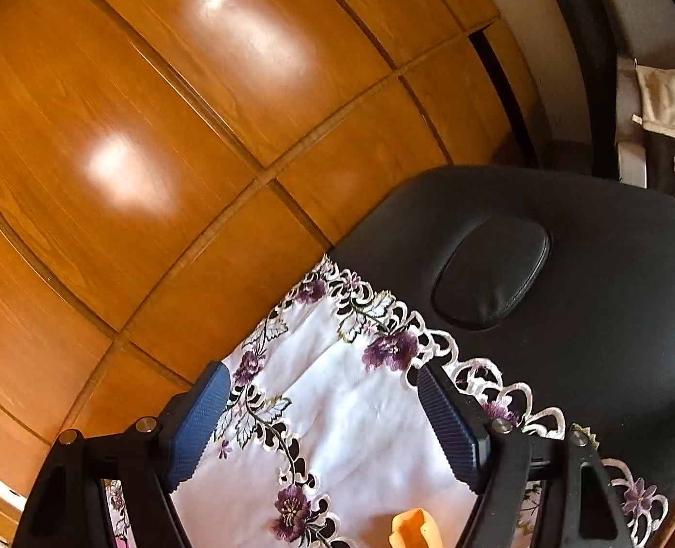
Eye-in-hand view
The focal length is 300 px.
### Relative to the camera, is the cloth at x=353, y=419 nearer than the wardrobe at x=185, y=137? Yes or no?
Yes

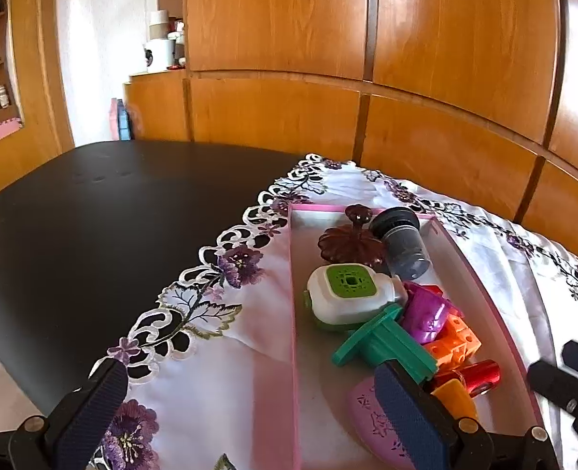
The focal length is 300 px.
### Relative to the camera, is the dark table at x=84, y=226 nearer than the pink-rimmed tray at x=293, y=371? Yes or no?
No

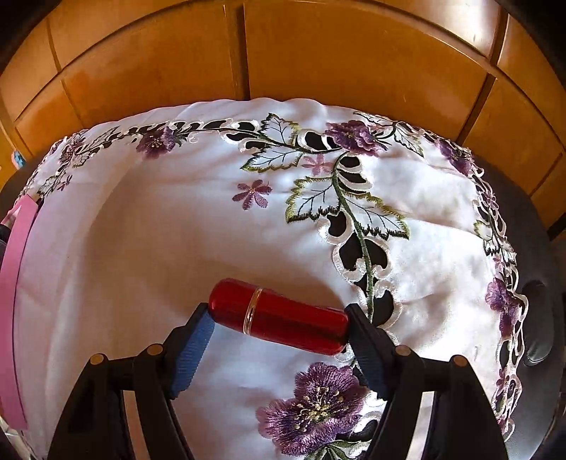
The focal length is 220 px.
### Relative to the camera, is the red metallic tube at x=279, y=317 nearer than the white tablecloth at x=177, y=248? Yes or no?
Yes

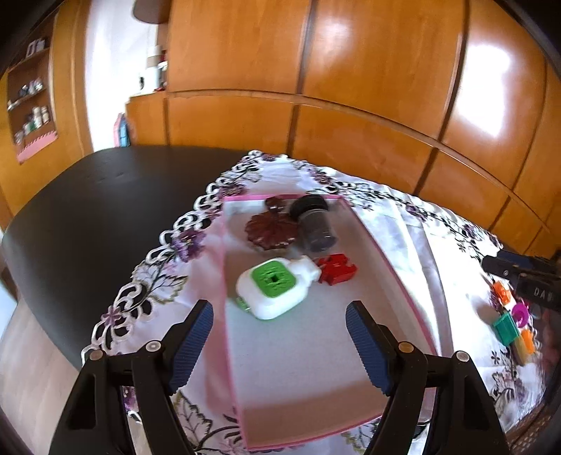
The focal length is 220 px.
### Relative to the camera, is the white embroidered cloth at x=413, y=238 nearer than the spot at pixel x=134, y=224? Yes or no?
No

